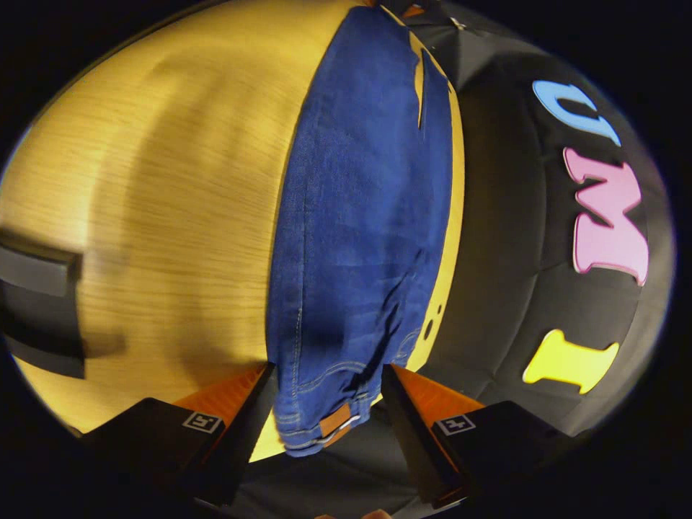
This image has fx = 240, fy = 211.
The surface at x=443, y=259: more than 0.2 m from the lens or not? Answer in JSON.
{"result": true}

